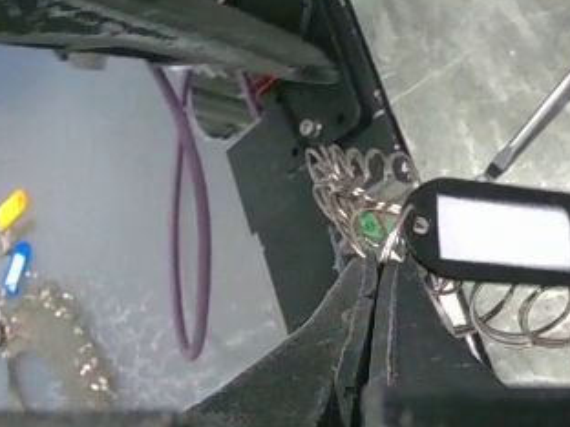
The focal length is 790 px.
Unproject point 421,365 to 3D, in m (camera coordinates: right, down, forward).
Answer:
(0.016, 0.018, 0.091)

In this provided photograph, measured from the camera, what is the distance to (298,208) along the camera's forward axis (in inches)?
19.57

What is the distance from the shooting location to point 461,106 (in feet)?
1.396

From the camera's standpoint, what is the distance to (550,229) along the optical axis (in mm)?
157

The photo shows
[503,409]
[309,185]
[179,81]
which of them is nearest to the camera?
[503,409]

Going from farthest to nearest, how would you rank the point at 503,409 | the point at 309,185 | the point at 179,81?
the point at 179,81, the point at 309,185, the point at 503,409

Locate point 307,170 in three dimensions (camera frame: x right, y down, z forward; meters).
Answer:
(0.015, -0.026, 0.487)

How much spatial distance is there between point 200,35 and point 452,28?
0.299 meters

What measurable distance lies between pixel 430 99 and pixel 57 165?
0.380 metres

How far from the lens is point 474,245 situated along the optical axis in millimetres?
153

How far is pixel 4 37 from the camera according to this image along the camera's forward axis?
0.572 feet

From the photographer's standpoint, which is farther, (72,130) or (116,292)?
(72,130)

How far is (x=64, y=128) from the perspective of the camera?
0.705 metres

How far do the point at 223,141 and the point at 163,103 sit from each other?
0.080m

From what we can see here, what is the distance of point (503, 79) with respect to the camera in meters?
0.408

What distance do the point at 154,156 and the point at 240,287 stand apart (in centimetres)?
14.2

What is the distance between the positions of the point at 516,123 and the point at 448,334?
320mm

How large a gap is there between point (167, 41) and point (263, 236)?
349 mm

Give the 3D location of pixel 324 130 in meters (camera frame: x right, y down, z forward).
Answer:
(0.025, -0.051, 0.488)

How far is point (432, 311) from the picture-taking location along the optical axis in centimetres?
11.1

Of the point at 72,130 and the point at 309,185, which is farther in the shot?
the point at 72,130

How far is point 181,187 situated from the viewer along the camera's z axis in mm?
582

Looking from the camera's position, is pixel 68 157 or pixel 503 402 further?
pixel 68 157
